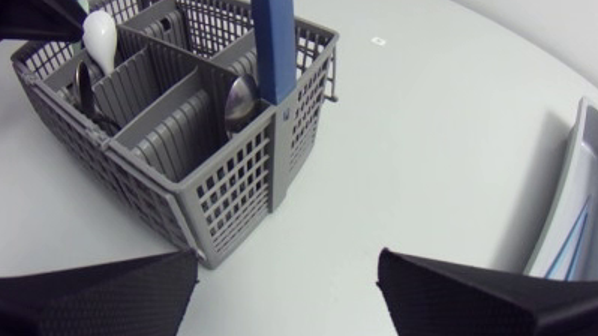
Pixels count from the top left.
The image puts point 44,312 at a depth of 36 millimeters.
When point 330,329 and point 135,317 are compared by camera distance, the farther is point 330,329.
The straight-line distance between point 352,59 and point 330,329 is 302 millimeters.
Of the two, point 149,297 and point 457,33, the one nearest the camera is point 149,297.
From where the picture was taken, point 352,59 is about 393 millimeters away.
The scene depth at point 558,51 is 486 millimeters.
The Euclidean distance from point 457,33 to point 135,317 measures 549 millimeters.
